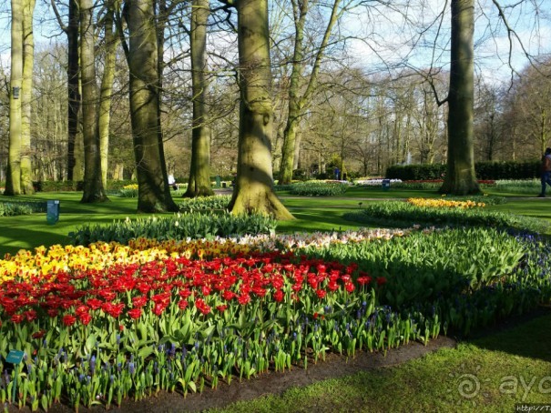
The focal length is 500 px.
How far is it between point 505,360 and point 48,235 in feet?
27.6

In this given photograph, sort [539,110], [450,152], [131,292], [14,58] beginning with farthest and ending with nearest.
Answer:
1. [539,110]
2. [14,58]
3. [450,152]
4. [131,292]

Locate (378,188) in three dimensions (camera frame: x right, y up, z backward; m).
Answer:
(5.49, 0.95, -27.22)

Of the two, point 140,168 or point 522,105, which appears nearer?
point 140,168

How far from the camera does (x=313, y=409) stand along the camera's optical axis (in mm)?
2951

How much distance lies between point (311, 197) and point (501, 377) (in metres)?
17.3

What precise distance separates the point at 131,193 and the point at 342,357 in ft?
71.9

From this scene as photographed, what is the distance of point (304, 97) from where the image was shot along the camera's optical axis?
24.2m

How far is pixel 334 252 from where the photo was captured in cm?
609

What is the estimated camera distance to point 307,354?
12.2 ft

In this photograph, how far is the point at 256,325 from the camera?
3704 millimetres

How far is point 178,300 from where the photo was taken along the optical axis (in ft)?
13.9

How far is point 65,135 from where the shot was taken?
4714 cm

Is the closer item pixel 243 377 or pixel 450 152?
pixel 243 377

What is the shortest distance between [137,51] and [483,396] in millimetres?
11145

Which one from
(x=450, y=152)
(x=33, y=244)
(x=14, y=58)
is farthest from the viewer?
(x=14, y=58)

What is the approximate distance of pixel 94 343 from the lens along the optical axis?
10.5 feet

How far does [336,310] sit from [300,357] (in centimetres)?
73

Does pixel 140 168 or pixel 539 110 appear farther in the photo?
pixel 539 110

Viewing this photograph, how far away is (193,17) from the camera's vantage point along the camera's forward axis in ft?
51.7

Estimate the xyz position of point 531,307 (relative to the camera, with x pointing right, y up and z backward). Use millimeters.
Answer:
(2444, -971, -4927)

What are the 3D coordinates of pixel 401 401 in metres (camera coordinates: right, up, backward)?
(0.75, -1.17, -3.05)

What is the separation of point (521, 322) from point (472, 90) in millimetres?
13865
